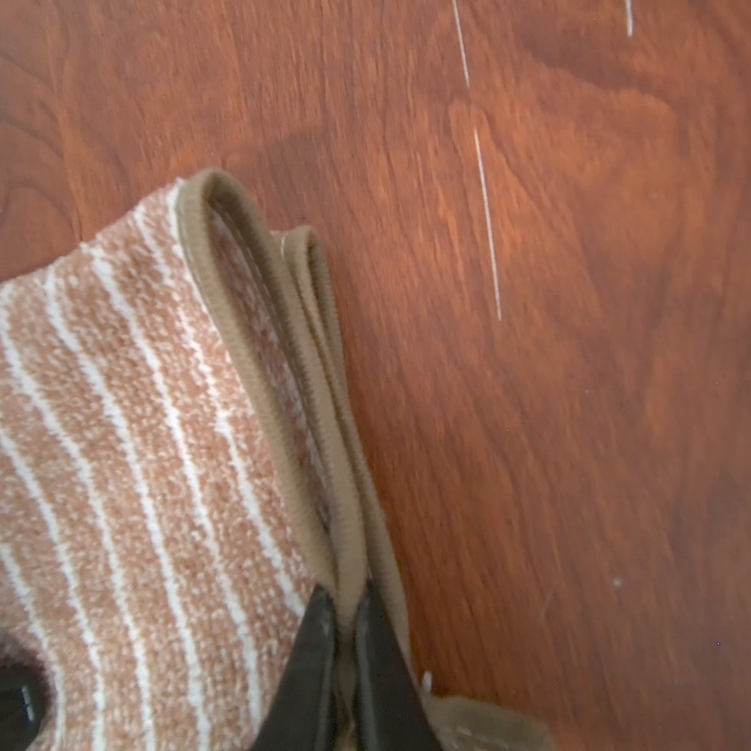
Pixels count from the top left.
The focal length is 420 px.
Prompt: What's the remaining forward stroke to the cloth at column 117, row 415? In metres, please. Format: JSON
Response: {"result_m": 0.025}

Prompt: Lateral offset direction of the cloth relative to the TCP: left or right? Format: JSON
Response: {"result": "left"}

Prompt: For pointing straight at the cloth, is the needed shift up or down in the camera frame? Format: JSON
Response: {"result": "up"}

